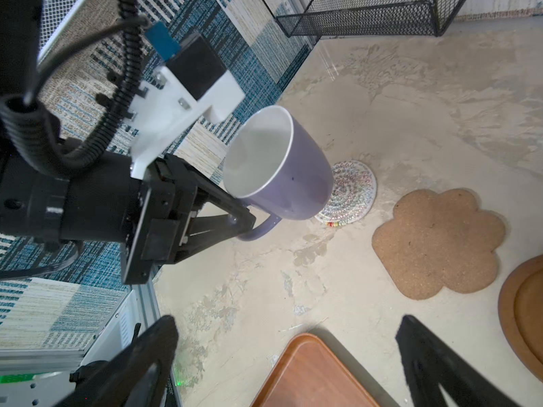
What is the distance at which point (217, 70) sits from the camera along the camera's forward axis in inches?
6.05

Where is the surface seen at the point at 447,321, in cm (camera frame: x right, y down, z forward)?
(17.4, 10.9, 21.6)

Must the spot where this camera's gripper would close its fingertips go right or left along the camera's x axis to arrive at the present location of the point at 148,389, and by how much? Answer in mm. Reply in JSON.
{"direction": "left", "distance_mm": 48}

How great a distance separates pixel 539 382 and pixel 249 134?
319 mm

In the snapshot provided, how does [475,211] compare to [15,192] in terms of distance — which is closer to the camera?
[15,192]

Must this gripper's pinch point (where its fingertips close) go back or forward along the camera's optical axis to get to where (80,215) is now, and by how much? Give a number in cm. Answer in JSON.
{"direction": "forward", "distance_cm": 4.4}

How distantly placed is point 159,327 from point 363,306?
24.7cm

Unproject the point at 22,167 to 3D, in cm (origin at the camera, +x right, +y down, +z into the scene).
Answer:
(-12.5, -1.7, 12.5)

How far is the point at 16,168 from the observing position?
4.85 inches

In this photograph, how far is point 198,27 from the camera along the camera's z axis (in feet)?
1.61

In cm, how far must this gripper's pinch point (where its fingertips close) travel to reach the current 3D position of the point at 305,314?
23.9

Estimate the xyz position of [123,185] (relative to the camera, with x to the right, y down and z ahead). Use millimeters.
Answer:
(-91, -11, 149)

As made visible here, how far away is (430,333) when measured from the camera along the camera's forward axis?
0.254 feet

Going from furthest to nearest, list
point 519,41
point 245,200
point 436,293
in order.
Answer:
point 519,41
point 436,293
point 245,200

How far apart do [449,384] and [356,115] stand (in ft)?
1.29

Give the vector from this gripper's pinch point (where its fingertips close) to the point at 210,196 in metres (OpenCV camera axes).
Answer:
(-0.052, -0.055, 0.086)

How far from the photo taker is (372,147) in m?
0.34

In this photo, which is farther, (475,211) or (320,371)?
(320,371)

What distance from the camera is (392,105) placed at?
352 millimetres

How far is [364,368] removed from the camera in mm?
245

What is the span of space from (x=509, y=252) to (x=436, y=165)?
0.382ft

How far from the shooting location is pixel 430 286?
0.23 m

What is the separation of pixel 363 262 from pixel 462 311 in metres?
0.10

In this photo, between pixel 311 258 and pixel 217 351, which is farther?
pixel 217 351

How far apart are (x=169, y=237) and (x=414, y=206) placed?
0.879ft

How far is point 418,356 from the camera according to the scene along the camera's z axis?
7.8 cm

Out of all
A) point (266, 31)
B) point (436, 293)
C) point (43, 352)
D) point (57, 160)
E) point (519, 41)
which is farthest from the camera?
point (43, 352)
